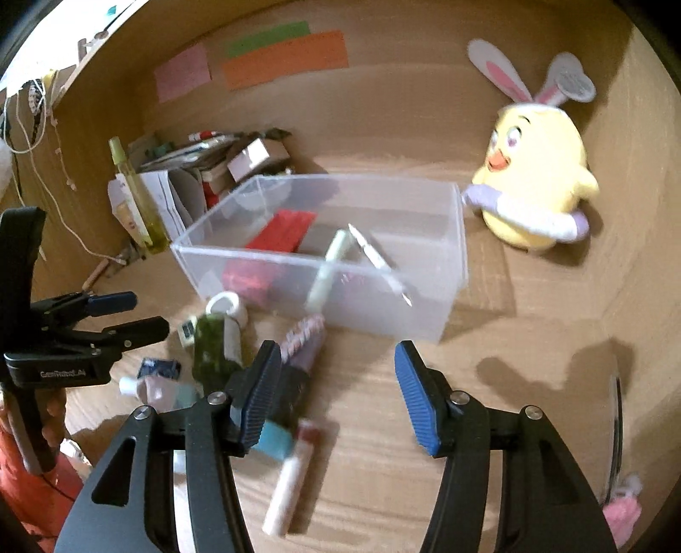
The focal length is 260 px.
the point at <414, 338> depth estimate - 0.20m
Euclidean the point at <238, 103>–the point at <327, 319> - 0.39m
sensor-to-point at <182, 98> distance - 0.35m
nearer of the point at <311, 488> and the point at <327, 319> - the point at <311, 488>
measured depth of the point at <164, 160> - 0.34m
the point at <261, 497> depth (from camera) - 0.12m
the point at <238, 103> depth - 0.35m
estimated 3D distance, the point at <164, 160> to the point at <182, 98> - 0.15m
